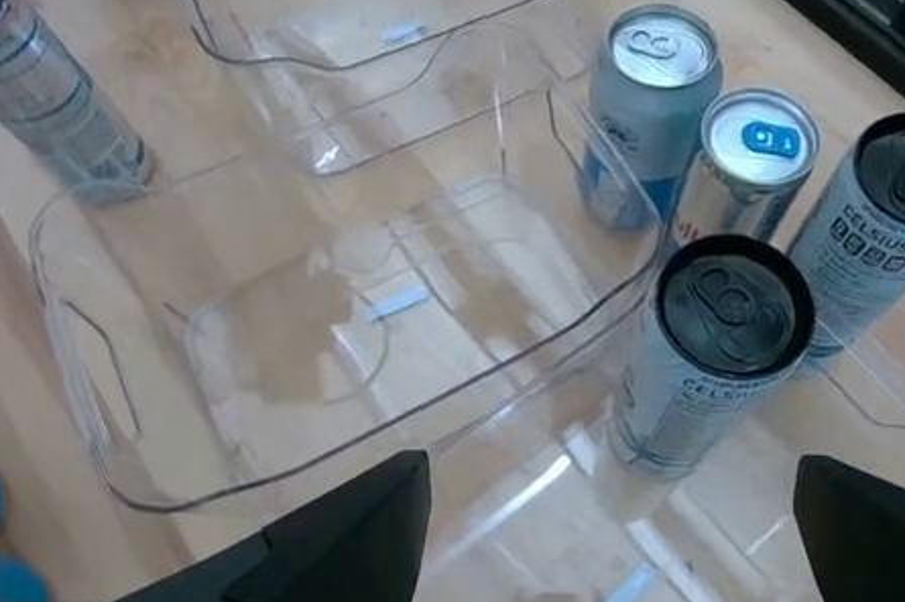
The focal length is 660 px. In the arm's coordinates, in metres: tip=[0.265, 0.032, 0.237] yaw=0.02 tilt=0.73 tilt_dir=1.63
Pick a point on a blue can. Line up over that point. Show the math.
Blue can: pixel (657, 72)
Where the gripper would land: (592, 569)
Error right in the picture ≈ 0.033 m
Error up in the picture ≈ 0.215 m
Picture right, in the arm's axes = (cos(yaw), sin(yaw)) = (cos(0.02), sin(0.02)) = (1.000, 0.020)
Picture up, in the arm's axes = (-sin(yaw), cos(yaw)) = (-0.020, 1.000)
Move = error right · picture right + error up · picture up = 0.033 · (1.000, 0.020) + 0.215 · (-0.020, 1.000) = (0.029, 0.216) m
Goal = tip + move = (0.265, 0.032) + (0.029, 0.216) = (0.294, 0.248) m
Length of the move = √(0.029² + 0.216²) = 0.218 m
Already lined up (within 0.02 m)? 0.218 ≥ 0.02, so no
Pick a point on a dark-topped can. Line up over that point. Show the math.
Dark-topped can: pixel (901, 206)
Where the gripper would land: (592, 569)
Error right in the picture ≈ 0.115 m
Error up in the picture ≈ 0.120 m
Picture right, in the arm's axes = (cos(yaw), sin(yaw)) = (cos(0.02), sin(0.02)) = (1.000, 0.020)
Picture up, in the arm's axes = (-sin(yaw), cos(yaw)) = (-0.020, 1.000)
Move = error right · picture right + error up · picture up = 0.115 · (1.000, 0.020) + 0.120 · (-0.020, 1.000) = (0.113, 0.122) m
Goal = tip + move = (0.265, 0.032) + (0.113, 0.122) = (0.378, 0.154) m
Length of the move = √(0.113² + 0.122²) = 0.166 m
Already lined up (within 0.02 m)? 0.166 ≥ 0.02, so no
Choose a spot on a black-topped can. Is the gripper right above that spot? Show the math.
Black-topped can: pixel (725, 318)
Where the gripper would land: (592, 569)
Error right in the picture ≈ 0.043 m
Error up in the picture ≈ 0.071 m
Picture right, in the arm's axes = (cos(yaw), sin(yaw)) = (cos(0.02), sin(0.02)) = (1.000, 0.020)
Picture up, in the arm's axes = (-sin(yaw), cos(yaw)) = (-0.020, 1.000)
Move = error right · picture right + error up · picture up = 0.043 · (1.000, 0.020) + 0.071 · (-0.020, 1.000) = (0.042, 0.072) m
Goal = tip + move = (0.265, 0.032) + (0.042, 0.072) = (0.307, 0.104) m
Length of the move = √(0.042² + 0.072²) = 0.083 m
Lined up (within 0.02 m)? 0.083 ≥ 0.02, so no
